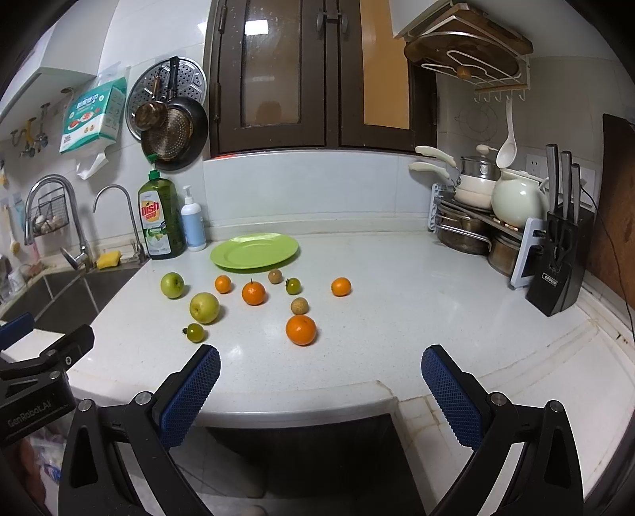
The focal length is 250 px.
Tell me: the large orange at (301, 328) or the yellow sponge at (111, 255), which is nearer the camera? the large orange
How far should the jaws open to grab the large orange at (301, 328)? 4.1 cm
